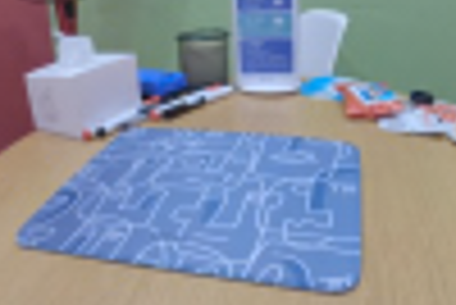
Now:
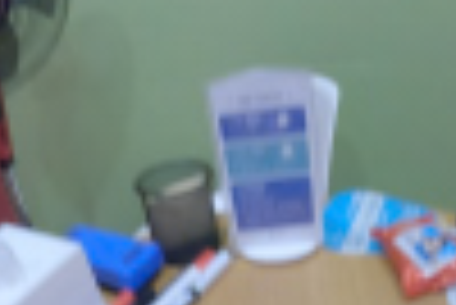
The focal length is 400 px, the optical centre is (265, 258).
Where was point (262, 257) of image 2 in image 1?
[253, 90]
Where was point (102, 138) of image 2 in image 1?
[152, 50]
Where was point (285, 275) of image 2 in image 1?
[267, 101]
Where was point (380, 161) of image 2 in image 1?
hidden
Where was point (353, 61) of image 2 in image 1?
[373, 9]
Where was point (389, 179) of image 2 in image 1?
hidden
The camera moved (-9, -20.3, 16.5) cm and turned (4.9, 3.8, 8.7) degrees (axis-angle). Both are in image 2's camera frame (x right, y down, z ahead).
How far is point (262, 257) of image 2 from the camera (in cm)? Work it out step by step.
Same point in image 1: (253, 90)
Lens distortion: too large to triangulate
Depth: about 44.6 cm
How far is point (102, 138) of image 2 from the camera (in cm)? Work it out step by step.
Same point in image 1: (152, 50)
Lens distortion: too large to triangulate
Depth: about 118.4 cm
